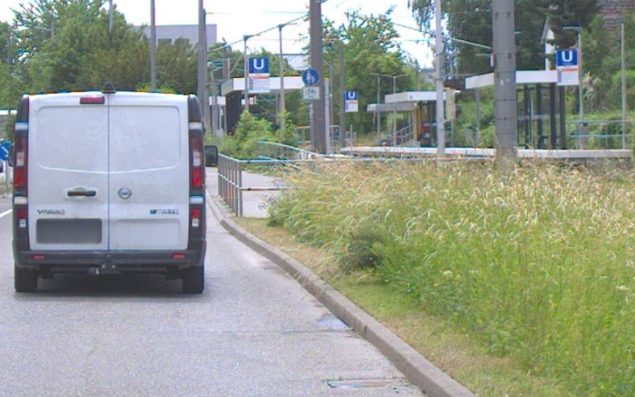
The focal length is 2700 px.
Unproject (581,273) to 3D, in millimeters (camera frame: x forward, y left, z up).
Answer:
(17403, -1683, -478)

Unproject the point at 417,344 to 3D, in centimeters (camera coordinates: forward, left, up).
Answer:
(1821, -67, -97)

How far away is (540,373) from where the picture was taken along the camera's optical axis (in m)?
16.1

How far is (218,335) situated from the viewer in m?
20.4

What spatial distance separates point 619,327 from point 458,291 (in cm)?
515

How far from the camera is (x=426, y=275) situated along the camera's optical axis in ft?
73.8

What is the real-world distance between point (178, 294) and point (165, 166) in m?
1.31

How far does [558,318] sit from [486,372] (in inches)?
38.1

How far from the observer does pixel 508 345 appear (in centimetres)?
1788

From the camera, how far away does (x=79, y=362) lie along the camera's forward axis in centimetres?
1791

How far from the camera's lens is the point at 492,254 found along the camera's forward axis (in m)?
19.3

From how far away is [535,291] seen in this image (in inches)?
707

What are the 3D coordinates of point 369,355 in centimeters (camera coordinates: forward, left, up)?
(1863, -36, -107)

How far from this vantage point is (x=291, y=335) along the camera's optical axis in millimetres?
20345

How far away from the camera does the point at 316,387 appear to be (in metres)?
16.5
